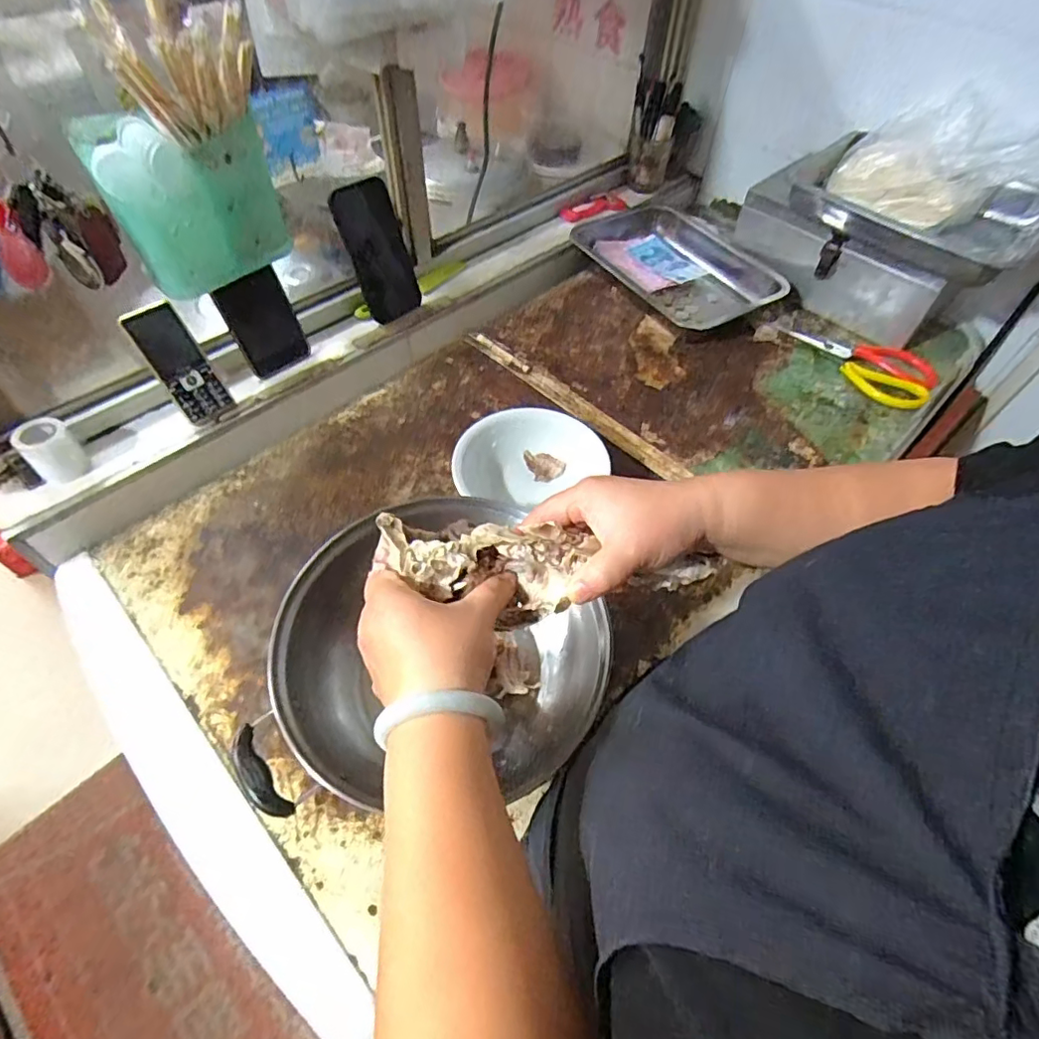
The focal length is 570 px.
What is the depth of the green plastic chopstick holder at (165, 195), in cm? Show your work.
Edges: (71, 147), (264, 147)
Real size parallel to the image plane ≈ 17.8 cm
Apparent size = 264 - 71 = 193 px
Depth = focal length · real size / apparent size = 570 · 17.8 / 193 = 52.6 cm
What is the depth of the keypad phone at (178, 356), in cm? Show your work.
Edges: (140, 308), (217, 421)
Real size parallel to the image plane ≈ 15.2 cm
Apparent size = √((217 - 140)² + (421 - 308)²) = 137 px
Depth = focal length · real size / apparent size = 570 · 15.2 / 137 = 63.2 cm
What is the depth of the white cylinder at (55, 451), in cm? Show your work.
Edges: (27, 421), (74, 480)
Real size parallel to the image plane ≈ 7.9 cm
Apparent size = √((74 - 27)² + (480 - 421)²) = 75 px
Depth = focal length · real size / apparent size = 570 · 7.9 / 75 = 60.0 cm
